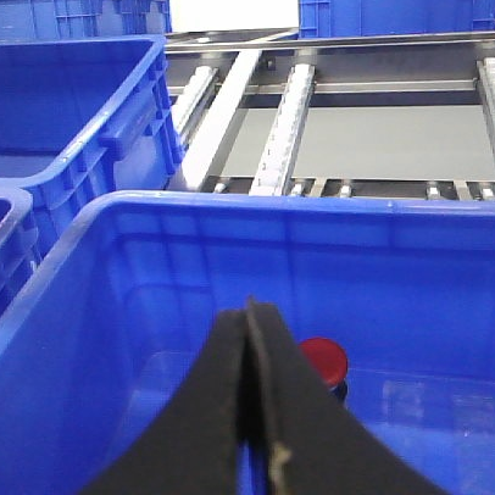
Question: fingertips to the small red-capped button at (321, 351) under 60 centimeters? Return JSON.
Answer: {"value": true}

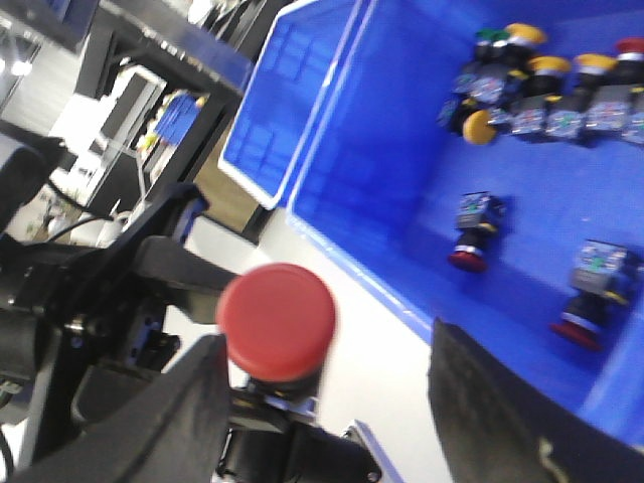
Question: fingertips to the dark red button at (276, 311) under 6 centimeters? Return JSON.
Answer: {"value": true}

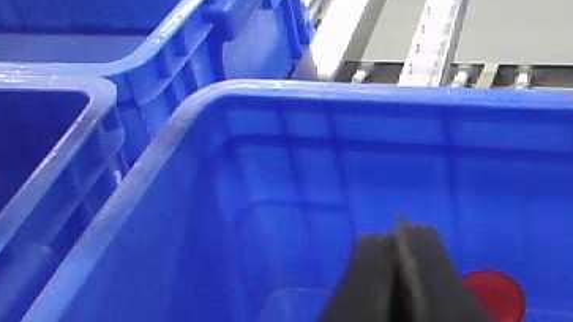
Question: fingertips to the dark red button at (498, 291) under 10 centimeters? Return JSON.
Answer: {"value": false}

